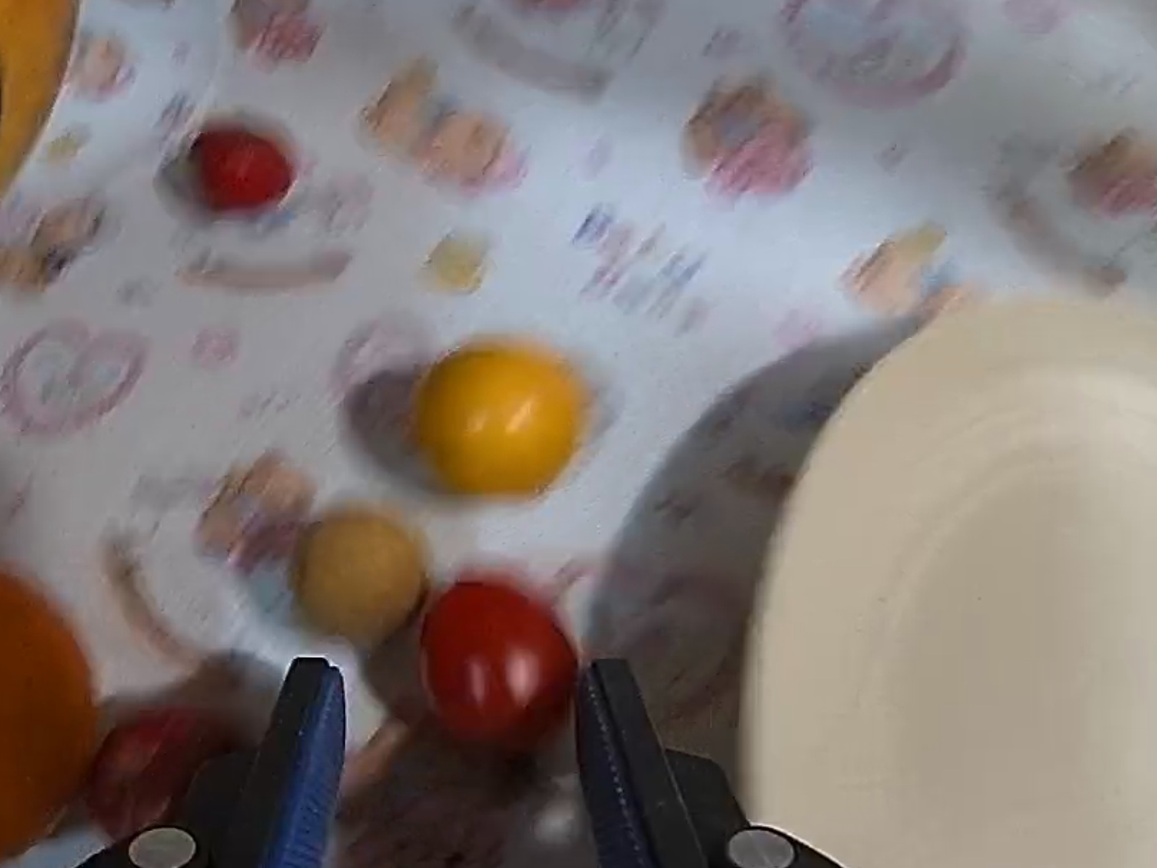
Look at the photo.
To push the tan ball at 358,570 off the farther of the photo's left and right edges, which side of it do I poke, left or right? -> Left.
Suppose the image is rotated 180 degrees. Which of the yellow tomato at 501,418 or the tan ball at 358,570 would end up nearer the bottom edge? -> The yellow tomato.
